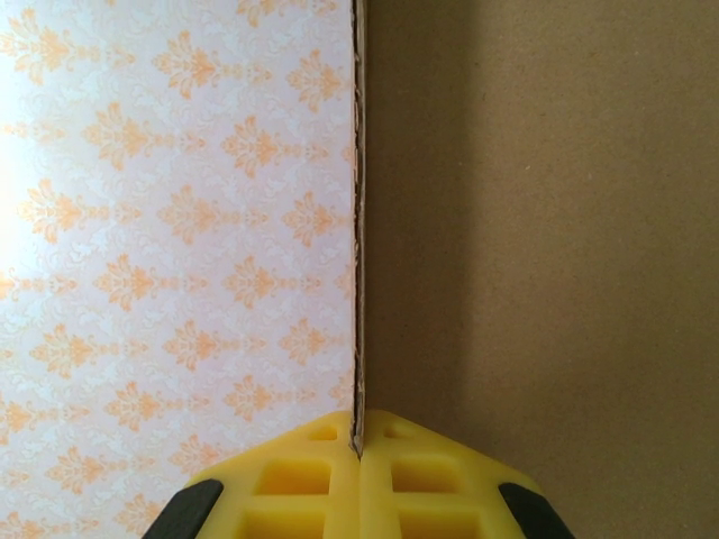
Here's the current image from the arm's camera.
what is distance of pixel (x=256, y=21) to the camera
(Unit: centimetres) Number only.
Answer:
42.1
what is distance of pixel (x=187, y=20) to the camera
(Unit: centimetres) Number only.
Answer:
40.6
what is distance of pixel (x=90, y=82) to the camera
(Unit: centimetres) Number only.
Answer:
39.9
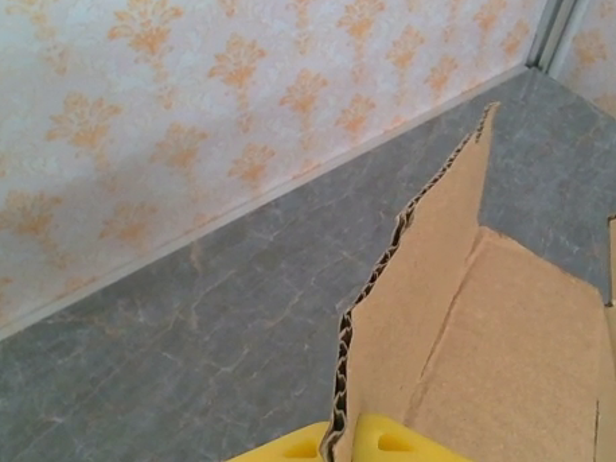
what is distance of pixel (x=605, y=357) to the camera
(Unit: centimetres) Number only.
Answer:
19.0
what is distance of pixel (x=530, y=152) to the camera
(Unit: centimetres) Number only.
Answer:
64.3
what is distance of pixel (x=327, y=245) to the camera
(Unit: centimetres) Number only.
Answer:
55.7
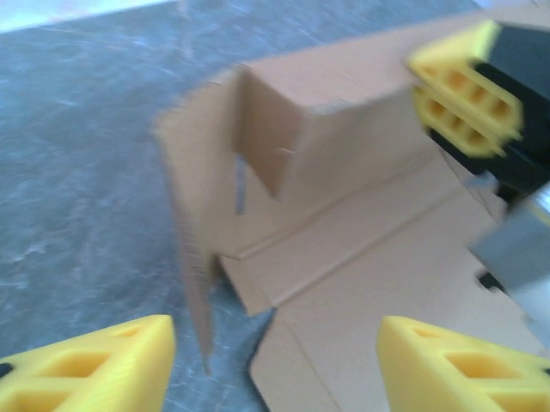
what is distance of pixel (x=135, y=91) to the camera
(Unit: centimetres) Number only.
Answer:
32.4
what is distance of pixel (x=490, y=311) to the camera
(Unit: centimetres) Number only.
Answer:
31.2
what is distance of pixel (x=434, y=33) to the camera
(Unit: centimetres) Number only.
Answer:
20.0
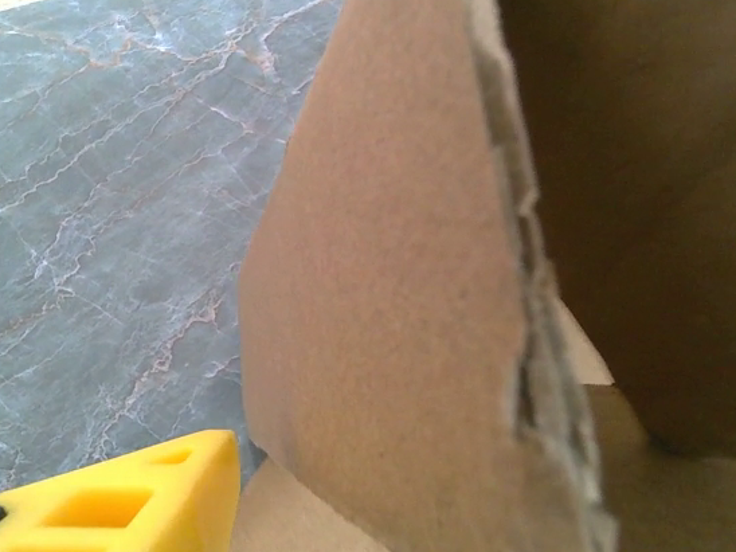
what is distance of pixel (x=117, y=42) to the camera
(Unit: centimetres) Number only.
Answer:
24.3
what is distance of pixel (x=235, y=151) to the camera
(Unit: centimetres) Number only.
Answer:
22.9
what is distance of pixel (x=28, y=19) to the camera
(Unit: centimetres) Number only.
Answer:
23.9
